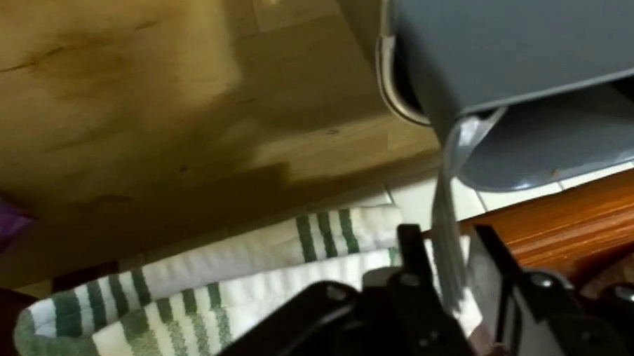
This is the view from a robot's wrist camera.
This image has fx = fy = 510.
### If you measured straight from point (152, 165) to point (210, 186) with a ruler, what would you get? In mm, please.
49 millimeters.

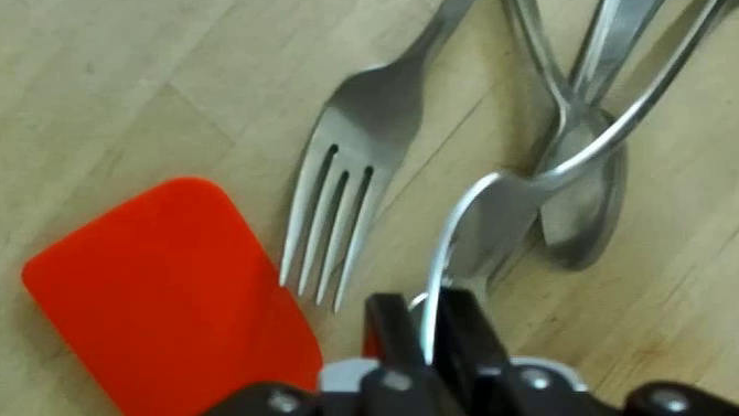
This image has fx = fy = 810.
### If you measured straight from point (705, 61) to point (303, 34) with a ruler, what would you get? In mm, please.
130 millimeters.

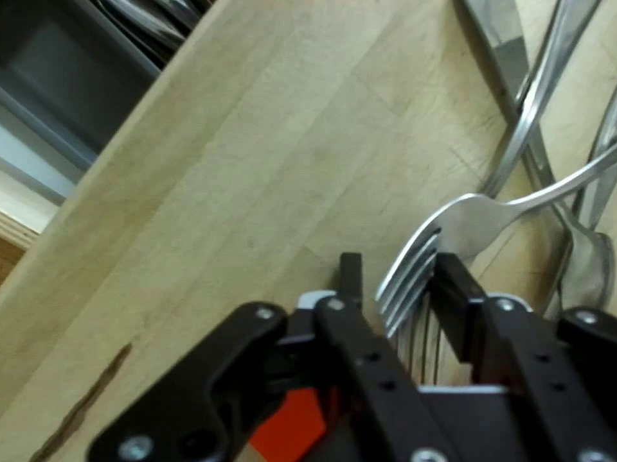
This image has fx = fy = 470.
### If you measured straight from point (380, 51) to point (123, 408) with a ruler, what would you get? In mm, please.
146 millimeters.

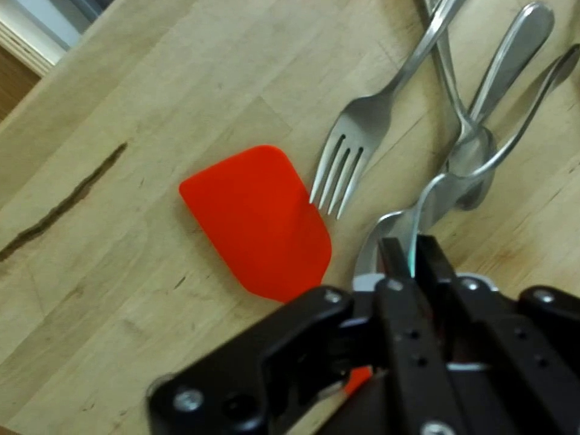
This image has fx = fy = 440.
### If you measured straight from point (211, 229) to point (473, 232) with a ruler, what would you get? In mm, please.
161 millimeters.

